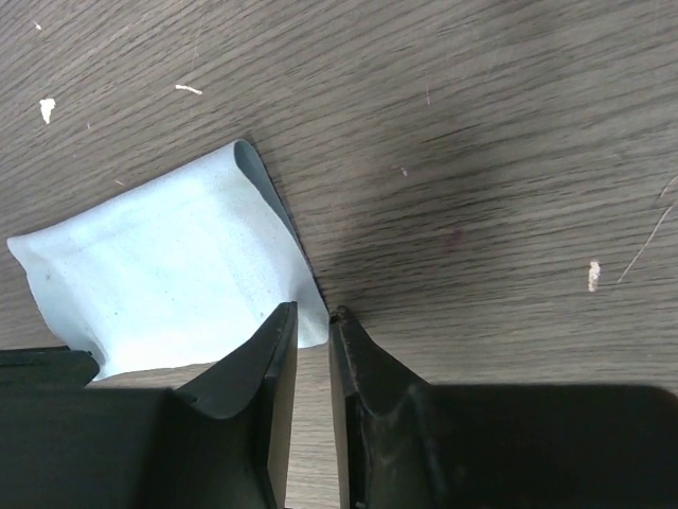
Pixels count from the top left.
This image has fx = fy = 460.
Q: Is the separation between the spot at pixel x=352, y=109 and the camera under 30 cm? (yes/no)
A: yes
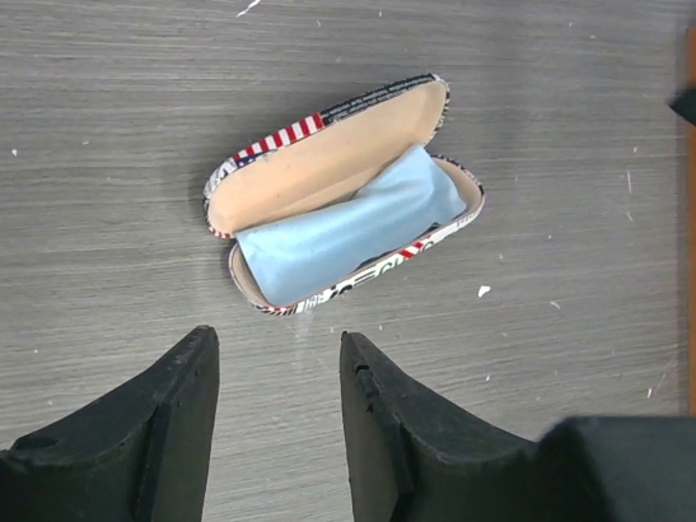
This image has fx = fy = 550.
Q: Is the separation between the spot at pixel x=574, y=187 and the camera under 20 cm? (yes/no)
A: no
